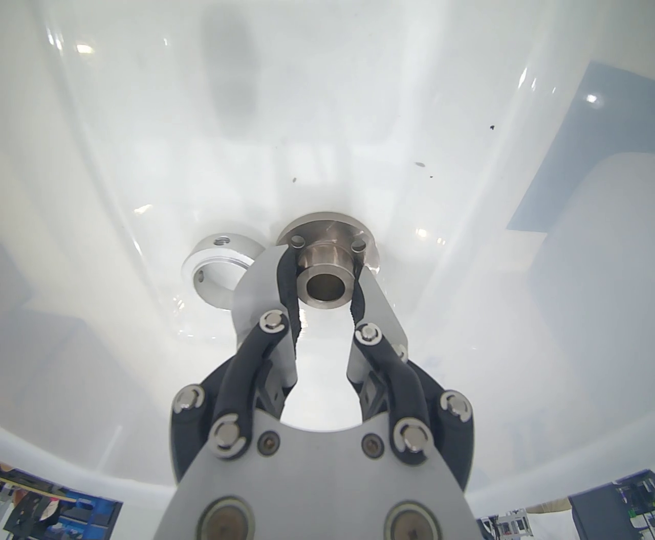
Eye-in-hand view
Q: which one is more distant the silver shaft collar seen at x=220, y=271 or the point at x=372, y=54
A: the silver shaft collar seen at x=220, y=271
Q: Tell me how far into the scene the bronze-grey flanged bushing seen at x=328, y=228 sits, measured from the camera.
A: 0.119 metres
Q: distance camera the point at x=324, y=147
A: 0.098 metres
